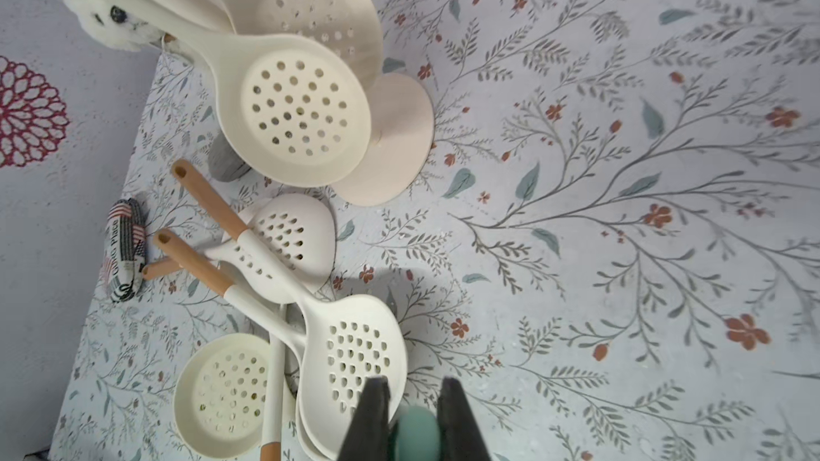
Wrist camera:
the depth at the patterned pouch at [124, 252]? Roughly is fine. ~22 inches
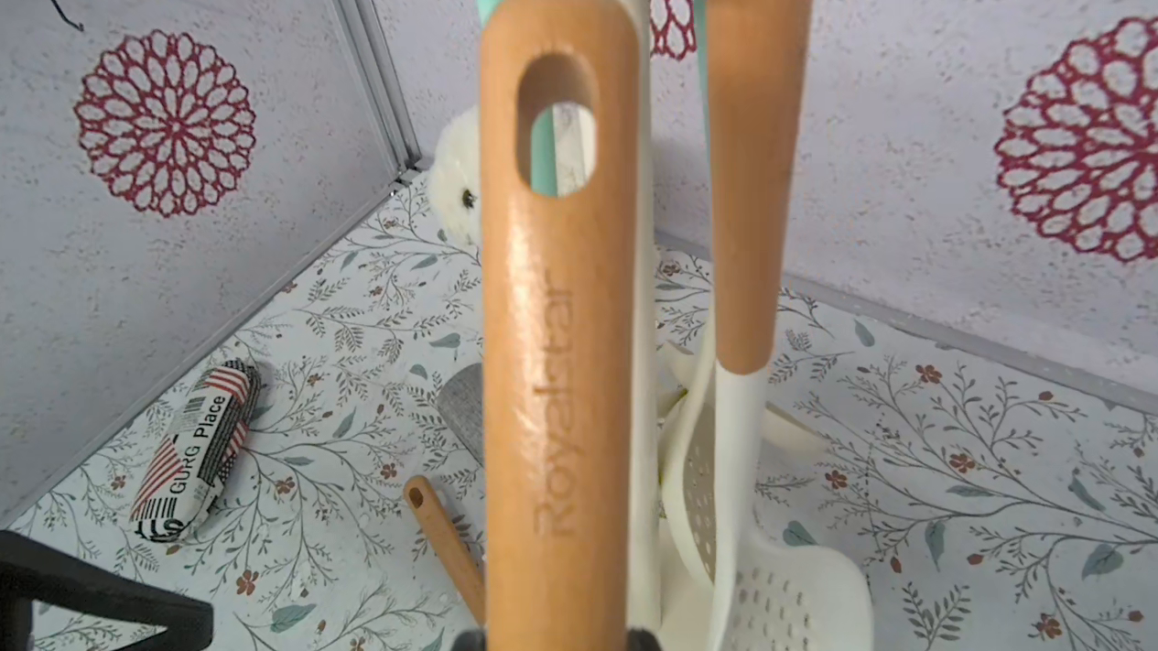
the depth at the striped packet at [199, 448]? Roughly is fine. ~20 inches
